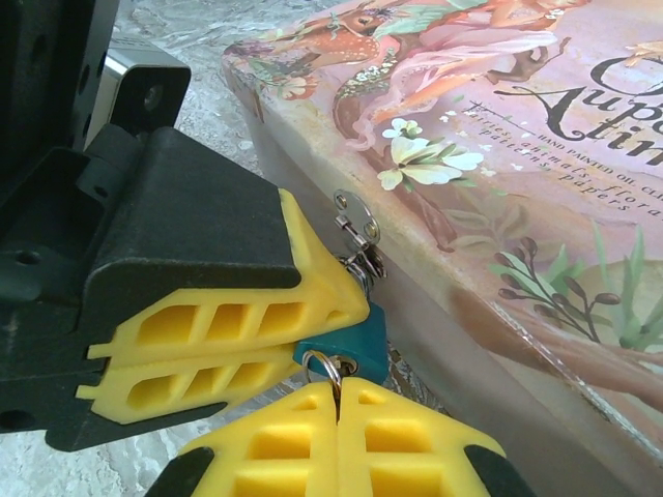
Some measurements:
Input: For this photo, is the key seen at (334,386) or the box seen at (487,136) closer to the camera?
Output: The key.
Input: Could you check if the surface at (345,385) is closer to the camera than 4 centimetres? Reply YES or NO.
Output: NO.
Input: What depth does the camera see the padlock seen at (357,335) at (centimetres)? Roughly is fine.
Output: Approximately 10 centimetres.
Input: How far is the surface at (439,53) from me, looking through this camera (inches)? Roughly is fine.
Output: Approximately 6 inches.
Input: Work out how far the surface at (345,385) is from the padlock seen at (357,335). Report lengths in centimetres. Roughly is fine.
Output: Approximately 2 centimetres.
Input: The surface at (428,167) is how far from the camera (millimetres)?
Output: Approximately 121 millimetres.
